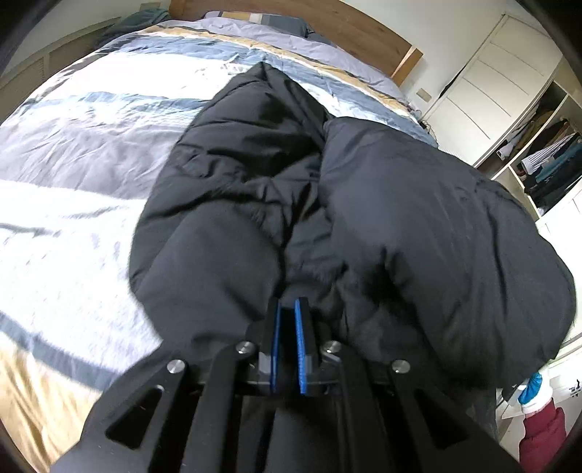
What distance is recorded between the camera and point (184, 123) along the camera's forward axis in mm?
289

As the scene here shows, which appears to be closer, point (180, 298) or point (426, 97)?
point (180, 298)

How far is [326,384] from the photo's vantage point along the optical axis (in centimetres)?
6.2

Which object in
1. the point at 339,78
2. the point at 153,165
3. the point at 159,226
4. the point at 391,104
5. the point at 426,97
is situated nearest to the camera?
the point at 159,226

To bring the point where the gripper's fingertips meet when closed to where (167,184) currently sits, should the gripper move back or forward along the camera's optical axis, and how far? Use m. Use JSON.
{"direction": "forward", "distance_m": 0.025}

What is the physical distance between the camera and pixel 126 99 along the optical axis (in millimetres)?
267

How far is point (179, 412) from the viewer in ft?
0.148

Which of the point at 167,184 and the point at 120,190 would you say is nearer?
the point at 167,184

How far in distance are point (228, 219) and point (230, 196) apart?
23mm

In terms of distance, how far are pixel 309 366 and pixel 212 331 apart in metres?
0.063

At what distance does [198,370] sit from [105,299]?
15.0 cm

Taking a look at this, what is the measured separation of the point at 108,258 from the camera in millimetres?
161

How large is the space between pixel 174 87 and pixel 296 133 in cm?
35.5

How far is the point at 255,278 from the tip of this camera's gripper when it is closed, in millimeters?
24

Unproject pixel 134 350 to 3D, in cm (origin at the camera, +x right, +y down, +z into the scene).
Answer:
(-12.6, 8.7, 13.6)

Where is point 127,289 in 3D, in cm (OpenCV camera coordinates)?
(-14.2, 3.9, 15.7)

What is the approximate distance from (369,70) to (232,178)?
4.889 ft

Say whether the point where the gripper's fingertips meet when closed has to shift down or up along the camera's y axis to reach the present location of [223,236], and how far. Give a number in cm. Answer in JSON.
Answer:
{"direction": "up", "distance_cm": 4.0}

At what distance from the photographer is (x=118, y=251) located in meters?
0.168

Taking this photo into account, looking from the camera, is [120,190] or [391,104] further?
[391,104]

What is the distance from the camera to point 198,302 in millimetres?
117

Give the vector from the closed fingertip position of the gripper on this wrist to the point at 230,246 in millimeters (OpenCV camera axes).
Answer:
(-36, -34, 6)

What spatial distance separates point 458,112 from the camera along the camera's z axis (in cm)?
126.9

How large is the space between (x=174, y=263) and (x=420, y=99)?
2341mm

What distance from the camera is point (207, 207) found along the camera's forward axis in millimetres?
147

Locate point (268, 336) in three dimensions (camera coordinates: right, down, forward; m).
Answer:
(-0.008, 0.035, 0.080)

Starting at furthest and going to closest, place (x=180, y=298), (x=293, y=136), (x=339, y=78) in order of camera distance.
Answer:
(x=339, y=78)
(x=293, y=136)
(x=180, y=298)
